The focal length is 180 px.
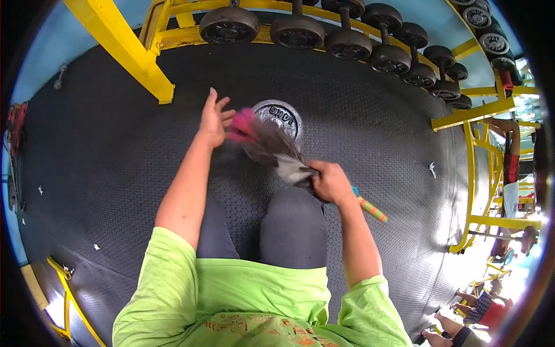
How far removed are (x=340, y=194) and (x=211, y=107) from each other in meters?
0.324

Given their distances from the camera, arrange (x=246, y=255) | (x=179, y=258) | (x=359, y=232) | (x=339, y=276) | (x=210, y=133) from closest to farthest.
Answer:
(x=179, y=258)
(x=359, y=232)
(x=210, y=133)
(x=339, y=276)
(x=246, y=255)

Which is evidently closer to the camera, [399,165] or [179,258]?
[179,258]

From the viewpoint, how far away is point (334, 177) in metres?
0.344

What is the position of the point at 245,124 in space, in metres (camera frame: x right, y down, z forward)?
(-0.069, -0.102, 0.395)

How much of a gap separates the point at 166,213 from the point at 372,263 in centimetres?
41.0

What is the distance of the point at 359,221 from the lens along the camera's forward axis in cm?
31.9

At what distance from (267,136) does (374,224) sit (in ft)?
2.215

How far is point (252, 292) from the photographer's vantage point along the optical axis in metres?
0.331

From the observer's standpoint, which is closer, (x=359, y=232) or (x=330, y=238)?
(x=359, y=232)

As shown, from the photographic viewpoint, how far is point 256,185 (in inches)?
25.15

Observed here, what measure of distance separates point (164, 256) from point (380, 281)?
0.392 m

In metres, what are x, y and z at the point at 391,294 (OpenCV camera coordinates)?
(0.756, 0.825, 0.763)

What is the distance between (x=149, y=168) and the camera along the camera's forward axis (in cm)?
57.1

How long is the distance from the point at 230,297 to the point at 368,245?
1.022 ft

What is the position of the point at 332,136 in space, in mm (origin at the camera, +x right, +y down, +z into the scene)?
(231, -133, 700)

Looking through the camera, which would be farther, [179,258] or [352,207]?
[352,207]

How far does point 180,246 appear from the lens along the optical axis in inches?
9.22

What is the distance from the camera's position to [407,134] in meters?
0.795

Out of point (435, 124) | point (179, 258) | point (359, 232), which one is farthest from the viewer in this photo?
point (435, 124)

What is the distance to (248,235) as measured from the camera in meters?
0.627

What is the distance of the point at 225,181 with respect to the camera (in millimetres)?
625

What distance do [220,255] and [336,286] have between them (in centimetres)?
34.1
